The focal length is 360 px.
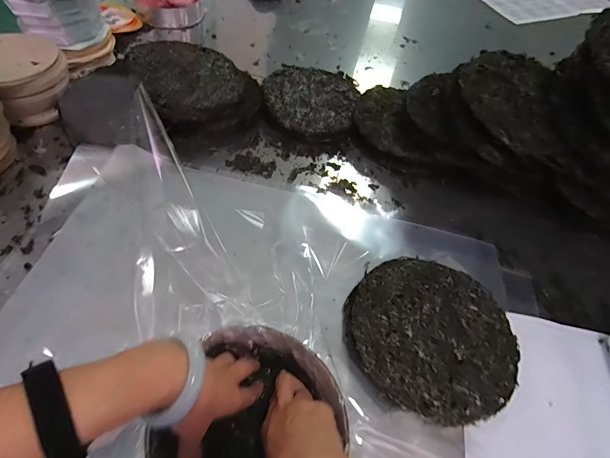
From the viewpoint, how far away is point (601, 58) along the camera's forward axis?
0.508 m

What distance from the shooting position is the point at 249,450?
1.259ft

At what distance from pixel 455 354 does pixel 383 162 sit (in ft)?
1.156

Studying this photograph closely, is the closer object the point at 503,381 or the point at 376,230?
the point at 503,381

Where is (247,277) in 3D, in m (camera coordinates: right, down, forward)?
(-0.089, 0.074, 0.552)

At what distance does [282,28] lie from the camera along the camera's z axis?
3.115ft

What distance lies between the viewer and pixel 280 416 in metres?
0.348

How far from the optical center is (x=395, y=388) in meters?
0.435

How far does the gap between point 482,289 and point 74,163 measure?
635 mm

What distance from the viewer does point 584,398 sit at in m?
0.485

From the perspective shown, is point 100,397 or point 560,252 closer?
point 100,397

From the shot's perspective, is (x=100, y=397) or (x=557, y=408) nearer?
(x=100, y=397)

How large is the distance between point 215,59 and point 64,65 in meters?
0.278

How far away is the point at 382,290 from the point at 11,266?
1.661 feet

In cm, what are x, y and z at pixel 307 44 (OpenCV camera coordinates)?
(0.4, -46.2, 92.2)

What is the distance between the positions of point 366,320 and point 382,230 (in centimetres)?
17.9

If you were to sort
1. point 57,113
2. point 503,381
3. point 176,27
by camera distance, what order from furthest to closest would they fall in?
point 176,27 → point 57,113 → point 503,381

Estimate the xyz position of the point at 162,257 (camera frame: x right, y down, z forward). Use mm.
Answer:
(-221, 43, 544)

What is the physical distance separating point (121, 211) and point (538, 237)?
693 mm

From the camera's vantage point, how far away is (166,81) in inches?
24.62

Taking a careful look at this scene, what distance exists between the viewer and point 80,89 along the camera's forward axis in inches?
25.00

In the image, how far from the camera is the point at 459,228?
0.658 m

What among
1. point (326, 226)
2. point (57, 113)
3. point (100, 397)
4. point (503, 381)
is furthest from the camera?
point (57, 113)
